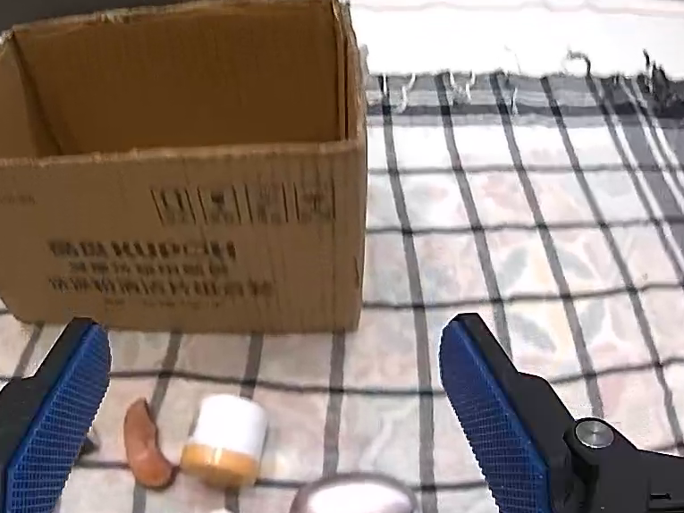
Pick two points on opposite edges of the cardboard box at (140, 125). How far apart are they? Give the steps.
Physical span ~ 20.1 cm
Edge pixels: (137, 10), (147, 329)
Apparent span = sqrt((147 - 137)**2 + (329 - 10)**2) = 319 px
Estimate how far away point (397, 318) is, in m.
0.33
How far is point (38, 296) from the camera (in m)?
0.31
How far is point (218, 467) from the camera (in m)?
0.24
